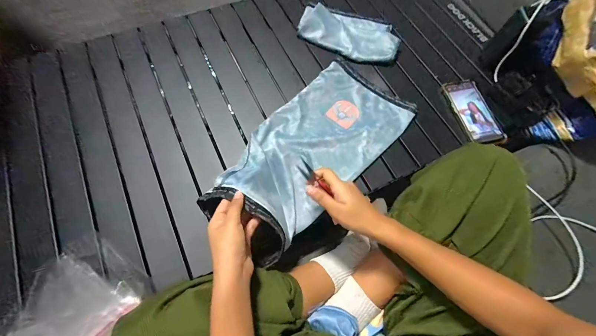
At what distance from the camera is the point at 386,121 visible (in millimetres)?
565

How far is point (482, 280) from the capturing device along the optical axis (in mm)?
323

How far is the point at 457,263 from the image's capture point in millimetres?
341

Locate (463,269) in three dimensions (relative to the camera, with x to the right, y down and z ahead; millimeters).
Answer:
(210, 129, 334)

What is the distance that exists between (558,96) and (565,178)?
0.185 meters

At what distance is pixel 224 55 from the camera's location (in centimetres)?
61.5

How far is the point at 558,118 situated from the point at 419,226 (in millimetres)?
505

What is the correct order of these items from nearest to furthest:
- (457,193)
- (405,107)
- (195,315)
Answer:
1. (195,315)
2. (457,193)
3. (405,107)

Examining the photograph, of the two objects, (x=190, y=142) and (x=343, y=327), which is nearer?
(x=343, y=327)

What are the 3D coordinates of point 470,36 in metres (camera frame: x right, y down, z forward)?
(0.452, -0.343, 0.690)

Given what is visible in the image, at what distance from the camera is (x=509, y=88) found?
606 mm

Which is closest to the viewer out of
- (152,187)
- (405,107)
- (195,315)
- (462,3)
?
(195,315)

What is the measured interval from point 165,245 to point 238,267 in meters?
0.200

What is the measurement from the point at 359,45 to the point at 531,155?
0.492 meters

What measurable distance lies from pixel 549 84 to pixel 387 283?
1.935 ft

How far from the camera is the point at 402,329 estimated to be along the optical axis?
0.417 meters

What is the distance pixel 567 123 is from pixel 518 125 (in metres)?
0.093

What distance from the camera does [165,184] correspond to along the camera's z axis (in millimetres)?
489

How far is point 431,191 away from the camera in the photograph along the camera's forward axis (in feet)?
1.361

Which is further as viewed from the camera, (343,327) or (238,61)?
(238,61)

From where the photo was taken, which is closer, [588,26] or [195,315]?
[195,315]

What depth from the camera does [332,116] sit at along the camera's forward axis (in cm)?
56.7

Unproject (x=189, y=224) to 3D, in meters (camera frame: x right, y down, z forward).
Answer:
(-0.191, 0.098, 0.461)
